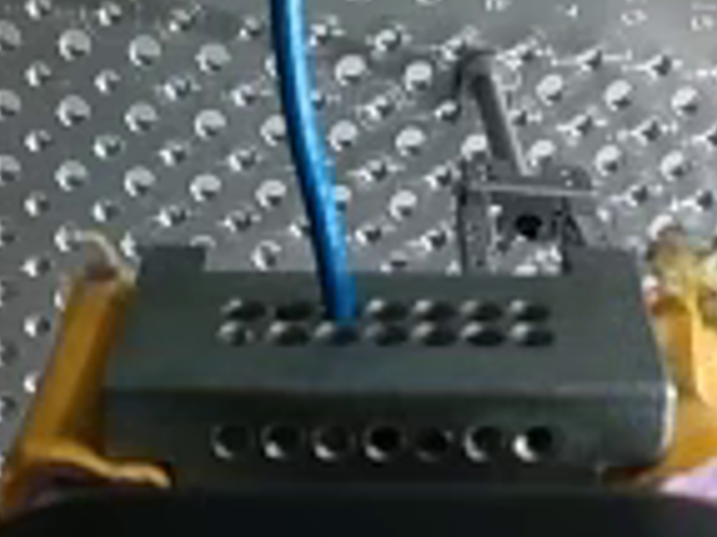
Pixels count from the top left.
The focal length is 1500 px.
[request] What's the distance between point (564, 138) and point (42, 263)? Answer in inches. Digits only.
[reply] 6.5
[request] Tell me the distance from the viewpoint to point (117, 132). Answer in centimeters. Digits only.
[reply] 44.6
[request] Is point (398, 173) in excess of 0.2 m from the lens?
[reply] Yep.
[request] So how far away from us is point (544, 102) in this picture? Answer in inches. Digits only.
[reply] 17.5
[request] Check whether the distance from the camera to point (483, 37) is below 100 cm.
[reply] Yep.
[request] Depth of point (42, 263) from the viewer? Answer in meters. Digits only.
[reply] 0.465
